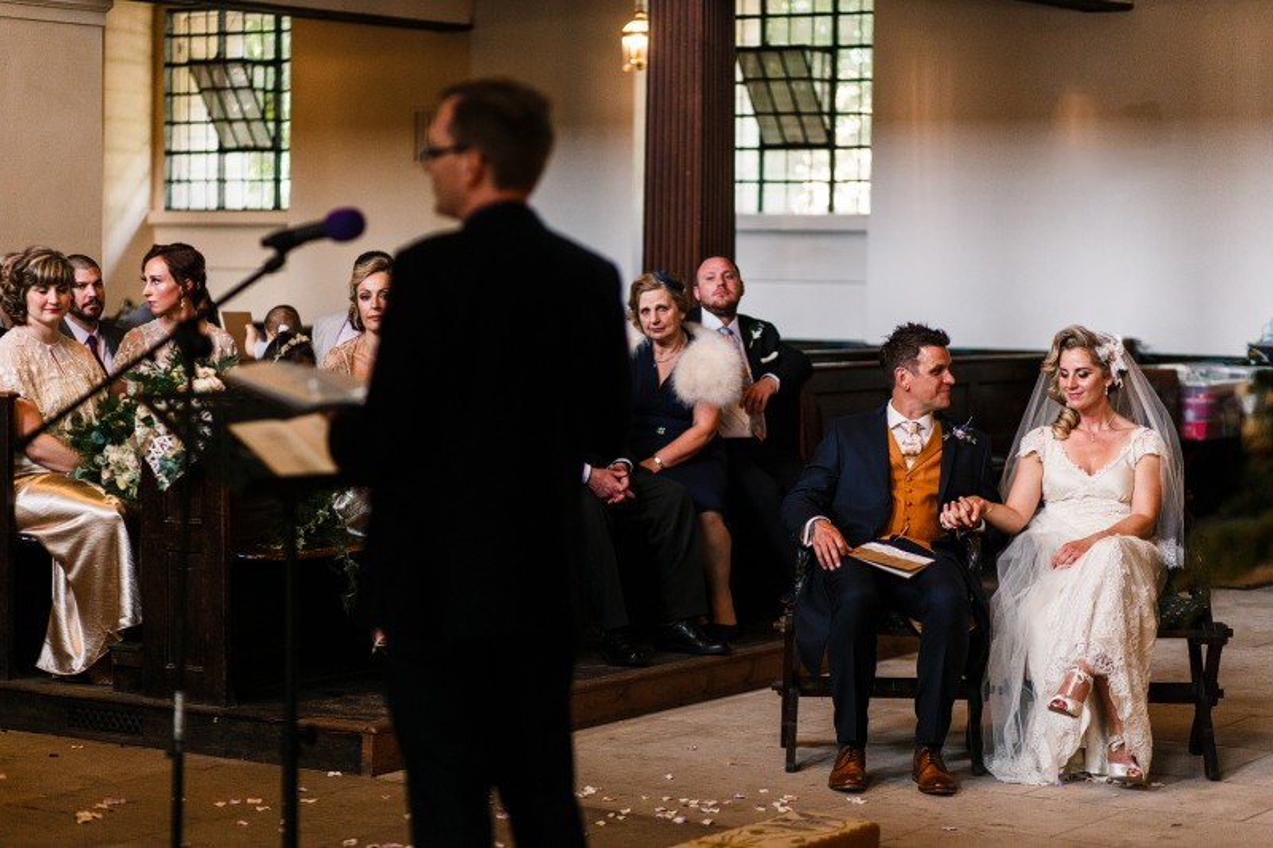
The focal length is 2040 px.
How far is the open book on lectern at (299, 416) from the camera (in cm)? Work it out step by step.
Edges: (229, 387), (366, 388)
Physical size across the line of sight: about 23.7 cm
Apparent size = sqrt((366 - 229)^2 + (388 - 387)^2) = 137 px
Distance from the camera = focal length * physical size / apparent size = 2040 * 23.7 / 137 = 352.9 cm
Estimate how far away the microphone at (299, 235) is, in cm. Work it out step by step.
Edges: (260, 241), (365, 220)
Physical size across the line of sight: about 19.5 cm
Apparent size = sqrt((365 - 260)^2 + (241 - 220)^2) = 107 px
Distance from the camera = focal length * physical size / apparent size = 2040 * 19.5 / 107 = 371.8 cm
